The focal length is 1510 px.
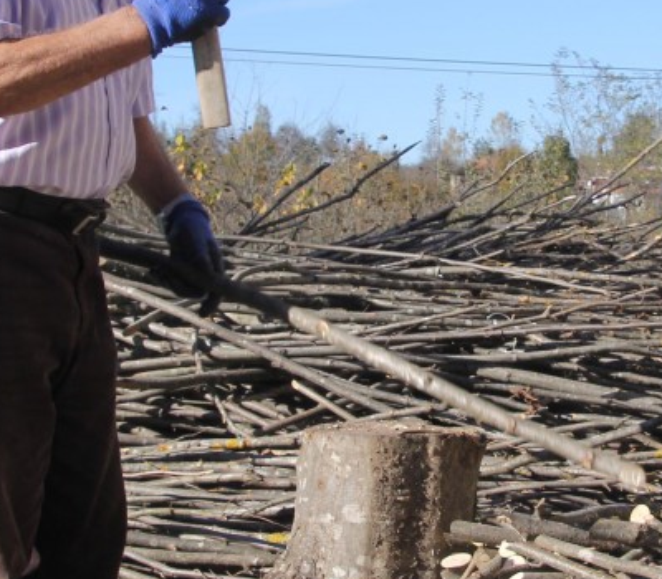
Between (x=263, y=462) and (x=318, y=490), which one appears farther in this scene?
(x=263, y=462)

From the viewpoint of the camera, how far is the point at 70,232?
292 cm

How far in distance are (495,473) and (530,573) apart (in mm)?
1769

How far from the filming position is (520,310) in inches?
208

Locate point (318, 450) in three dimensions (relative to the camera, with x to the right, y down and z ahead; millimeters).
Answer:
(-25, 313, 2943)

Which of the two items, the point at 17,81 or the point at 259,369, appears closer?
the point at 17,81

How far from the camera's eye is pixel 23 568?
2858mm

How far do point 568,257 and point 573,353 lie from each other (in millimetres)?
1432

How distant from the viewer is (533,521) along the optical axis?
2.70 metres

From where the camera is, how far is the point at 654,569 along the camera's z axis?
98.0 inches

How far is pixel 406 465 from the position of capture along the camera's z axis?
2818mm

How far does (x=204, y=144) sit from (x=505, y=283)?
27.0 ft

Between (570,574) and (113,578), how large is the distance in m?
1.04

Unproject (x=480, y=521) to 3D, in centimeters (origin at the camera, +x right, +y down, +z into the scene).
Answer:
(28, 44, 293)

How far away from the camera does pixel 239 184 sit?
12945mm

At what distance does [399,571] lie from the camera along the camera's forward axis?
9.28 feet

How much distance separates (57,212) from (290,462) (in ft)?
5.98

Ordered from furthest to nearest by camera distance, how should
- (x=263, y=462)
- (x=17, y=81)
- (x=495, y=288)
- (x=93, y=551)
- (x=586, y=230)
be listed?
1. (x=586, y=230)
2. (x=495, y=288)
3. (x=263, y=462)
4. (x=93, y=551)
5. (x=17, y=81)

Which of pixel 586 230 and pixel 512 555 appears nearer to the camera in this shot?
pixel 512 555

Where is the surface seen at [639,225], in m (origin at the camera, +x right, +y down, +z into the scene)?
(1.37, -0.29, 6.80)

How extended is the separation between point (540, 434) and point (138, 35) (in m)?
1.03

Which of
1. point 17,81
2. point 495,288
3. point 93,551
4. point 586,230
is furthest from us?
point 586,230

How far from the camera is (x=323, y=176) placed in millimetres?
13595
